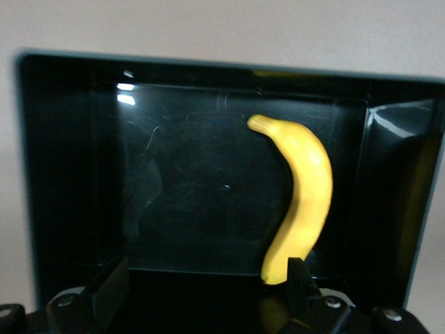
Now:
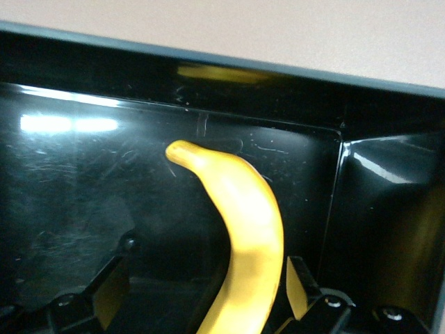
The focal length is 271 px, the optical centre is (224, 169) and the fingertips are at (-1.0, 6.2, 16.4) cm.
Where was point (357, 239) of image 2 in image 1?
[379, 175]
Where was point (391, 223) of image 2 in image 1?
[401, 162]
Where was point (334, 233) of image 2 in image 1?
[363, 173]
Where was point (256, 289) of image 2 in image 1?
[312, 218]
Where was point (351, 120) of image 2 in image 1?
[375, 93]
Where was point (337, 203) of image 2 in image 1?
[365, 152]
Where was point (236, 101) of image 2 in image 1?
[293, 86]
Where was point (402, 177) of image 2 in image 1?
[410, 131]
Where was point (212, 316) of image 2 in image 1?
[283, 234]
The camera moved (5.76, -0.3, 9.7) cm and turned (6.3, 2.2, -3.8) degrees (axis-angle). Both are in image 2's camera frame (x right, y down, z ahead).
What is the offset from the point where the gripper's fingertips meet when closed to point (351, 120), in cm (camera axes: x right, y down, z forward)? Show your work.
Same point in image 1: (375, 93)
Lens distortion: small
Corrected for the turn = (375, 93) rotated by (-6.3, -2.2, 3.8) degrees = (362, 135)
Shift in y = 135 - 120 = 15 px
Pixels from centre = 135 - 169 = -34 px
Depth = (focal length * move down - pixels from centre * move ahead) / shift = (271 * (-0.3) - (-34) * 9.7) / 15 = (-81.3 - (-329.8)) / 15 = 248.5 / 15 = 16.6 cm
Right of the camera = (x - centre x) * depth / focal length = (351 - 224) * 16.6 / 271 = 7.8 cm
Down from the camera = (y - centre y) * depth / focal length = (120 - 169) * 16.6 / 271 = -3.0 cm
From the fingertips = (right, down, depth) - fingertips = (7.8, -3.0, 16.6) - (-1.0, 6.2, 16.4) = (8.8, -9.2, 0.2) cm
Between the fingers? no
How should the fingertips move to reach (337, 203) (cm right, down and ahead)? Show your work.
Same point in image 1: (365, 152)
Lens distortion: small
Corrected for the turn = (365, 152) rotated by (-6.3, -2.2, 3.8) degrees = (352, 191)
Shift in x = 352 - 337 = 15 px
Pixels from centre = 352 - 224 = 128 px
Depth = (focal length * move right - pixels from centre * move ahead) / shift = (271 * 5.76 - 128 * 9.7) / 15 = (1560.96 - 1241.6) / 15 = 319.36 / 15 = 21.3 cm
Right of the camera = (x - centre x) * depth / focal length = (337 - 224) * 21.3 / 271 = 8.9 cm
Down from the camera = (y - centre y) * depth / focal length = (203 - 169) * 21.3 / 271 = 2.7 cm
From the fingertips = (right, down, depth) - fingertips = (8.9, 2.7, 21.3) - (-1.0, 6.2, 16.4) = (9.9, -3.5, 4.9) cm
Between the fingers? no
